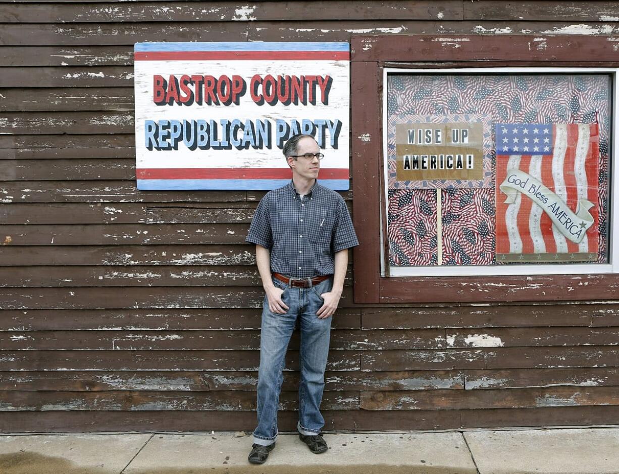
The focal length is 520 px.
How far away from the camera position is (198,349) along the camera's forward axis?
11.3ft

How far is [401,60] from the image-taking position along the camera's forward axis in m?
3.30

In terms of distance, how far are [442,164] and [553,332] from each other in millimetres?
1332

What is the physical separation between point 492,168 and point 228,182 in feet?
5.73

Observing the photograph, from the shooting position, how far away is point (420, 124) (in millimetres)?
3422

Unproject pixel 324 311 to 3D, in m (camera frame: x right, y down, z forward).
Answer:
(0.09, 0.44, 3.00)

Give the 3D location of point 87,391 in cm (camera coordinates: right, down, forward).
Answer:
(-149, 104, 347)

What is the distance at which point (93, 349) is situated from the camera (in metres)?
3.45

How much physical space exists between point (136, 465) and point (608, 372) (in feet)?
10.1

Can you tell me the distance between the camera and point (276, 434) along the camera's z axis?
10.5ft

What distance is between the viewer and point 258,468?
303cm

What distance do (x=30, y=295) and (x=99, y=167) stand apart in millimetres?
969

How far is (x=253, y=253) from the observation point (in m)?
3.37

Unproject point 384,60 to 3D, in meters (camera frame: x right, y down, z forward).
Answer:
(0.48, -1.12, 3.29)

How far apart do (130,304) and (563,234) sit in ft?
9.61

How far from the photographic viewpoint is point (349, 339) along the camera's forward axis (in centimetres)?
342

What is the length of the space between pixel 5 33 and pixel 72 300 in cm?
177

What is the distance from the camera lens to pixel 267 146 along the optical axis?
331cm
